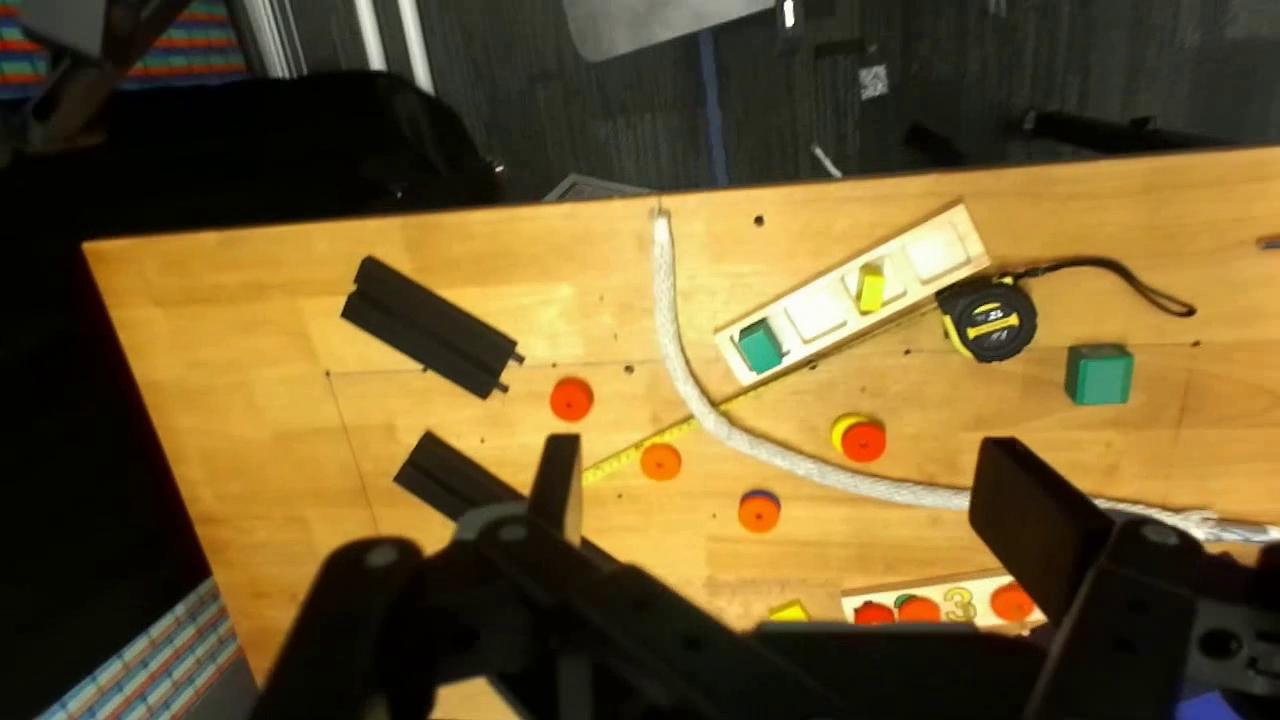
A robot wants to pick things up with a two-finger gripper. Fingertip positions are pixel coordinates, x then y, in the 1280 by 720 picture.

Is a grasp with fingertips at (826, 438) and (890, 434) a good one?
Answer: Yes

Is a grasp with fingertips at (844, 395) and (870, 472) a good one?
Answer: No

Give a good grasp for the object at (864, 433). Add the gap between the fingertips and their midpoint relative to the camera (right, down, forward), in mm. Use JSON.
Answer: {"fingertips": [[825, 440], [893, 431]], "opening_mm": 58, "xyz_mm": [190, 64, 644]}

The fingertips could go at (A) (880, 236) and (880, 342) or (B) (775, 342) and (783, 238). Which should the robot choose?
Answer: A

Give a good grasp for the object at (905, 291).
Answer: [[883, 250], [887, 329]]

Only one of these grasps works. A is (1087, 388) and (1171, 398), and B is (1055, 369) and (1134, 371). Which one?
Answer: B

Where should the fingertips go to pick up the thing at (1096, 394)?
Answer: [[1052, 367], [1137, 372]]

